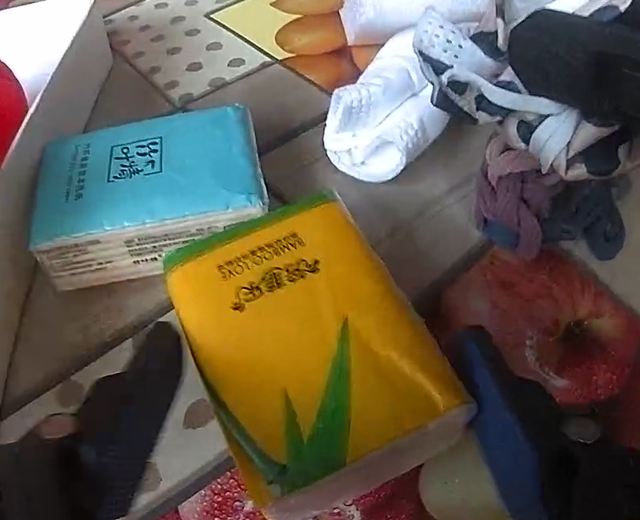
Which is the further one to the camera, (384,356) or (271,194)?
(271,194)

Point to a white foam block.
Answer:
[418,2]

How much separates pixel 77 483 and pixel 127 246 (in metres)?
0.080

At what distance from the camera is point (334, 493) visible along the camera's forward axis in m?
0.095

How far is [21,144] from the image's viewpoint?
13.1 centimetres

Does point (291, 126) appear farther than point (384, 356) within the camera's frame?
Yes

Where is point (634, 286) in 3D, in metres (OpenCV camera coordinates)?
(0.109, 0.012, 0.143)

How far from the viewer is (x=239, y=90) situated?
8.24 inches

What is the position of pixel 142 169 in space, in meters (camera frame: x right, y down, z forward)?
(-0.054, -0.027, 0.139)

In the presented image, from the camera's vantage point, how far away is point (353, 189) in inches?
6.74

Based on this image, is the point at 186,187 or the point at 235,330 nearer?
the point at 235,330

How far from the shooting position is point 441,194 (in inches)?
6.67

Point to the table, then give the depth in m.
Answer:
[197, 30], 0.243 m

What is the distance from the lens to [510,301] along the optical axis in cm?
14.2

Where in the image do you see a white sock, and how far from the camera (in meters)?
(378, 129), 0.152 meters

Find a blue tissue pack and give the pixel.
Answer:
(149, 192)

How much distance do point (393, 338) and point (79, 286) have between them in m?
0.101

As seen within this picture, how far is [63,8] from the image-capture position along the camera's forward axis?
188mm

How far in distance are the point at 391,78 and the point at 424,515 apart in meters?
0.130

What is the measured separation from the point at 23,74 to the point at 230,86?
0.363ft

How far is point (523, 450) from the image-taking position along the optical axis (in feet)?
0.245

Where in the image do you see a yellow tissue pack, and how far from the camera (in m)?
(315, 370), 0.098 m
